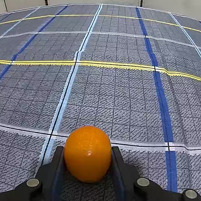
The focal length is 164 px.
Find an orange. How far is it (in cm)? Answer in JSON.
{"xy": [88, 153], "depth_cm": 9.7}
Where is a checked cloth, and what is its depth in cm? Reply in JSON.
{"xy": [141, 94], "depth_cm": 17.2}
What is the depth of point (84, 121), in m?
0.153
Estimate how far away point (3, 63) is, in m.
0.232
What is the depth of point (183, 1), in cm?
53.3
